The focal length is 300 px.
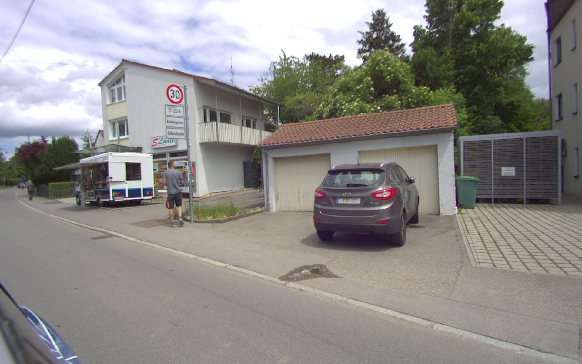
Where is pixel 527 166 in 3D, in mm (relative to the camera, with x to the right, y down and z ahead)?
(9282, -543, 11638)

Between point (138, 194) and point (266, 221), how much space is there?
9864 millimetres

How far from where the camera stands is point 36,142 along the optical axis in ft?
127

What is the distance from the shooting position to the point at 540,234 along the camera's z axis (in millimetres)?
6162

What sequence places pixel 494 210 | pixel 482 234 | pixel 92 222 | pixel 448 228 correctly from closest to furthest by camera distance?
1. pixel 482 234
2. pixel 448 228
3. pixel 494 210
4. pixel 92 222

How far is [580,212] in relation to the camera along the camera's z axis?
8.82 m

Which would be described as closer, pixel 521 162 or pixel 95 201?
pixel 521 162

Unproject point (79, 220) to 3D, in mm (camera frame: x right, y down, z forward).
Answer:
(-8502, 1587, 12448)

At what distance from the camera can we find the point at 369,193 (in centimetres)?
558

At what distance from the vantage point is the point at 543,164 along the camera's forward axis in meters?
10.5

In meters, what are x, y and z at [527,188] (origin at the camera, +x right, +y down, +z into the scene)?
(8.56, 0.24, 10.72)

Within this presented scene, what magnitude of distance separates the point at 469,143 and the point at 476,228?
18.9 ft

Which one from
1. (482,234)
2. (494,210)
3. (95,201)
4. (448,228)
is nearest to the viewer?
(482,234)

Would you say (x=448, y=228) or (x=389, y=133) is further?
(x=389, y=133)

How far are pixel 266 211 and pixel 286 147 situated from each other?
2.51 metres

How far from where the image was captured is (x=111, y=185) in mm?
15267

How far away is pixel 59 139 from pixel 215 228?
3346 centimetres

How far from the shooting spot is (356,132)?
10010 mm

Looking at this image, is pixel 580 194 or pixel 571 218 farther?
pixel 580 194

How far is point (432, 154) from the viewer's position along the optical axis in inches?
363

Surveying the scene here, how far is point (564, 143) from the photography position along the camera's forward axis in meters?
10.2

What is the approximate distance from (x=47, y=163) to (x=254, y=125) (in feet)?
74.9

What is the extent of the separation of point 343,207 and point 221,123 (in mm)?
15371
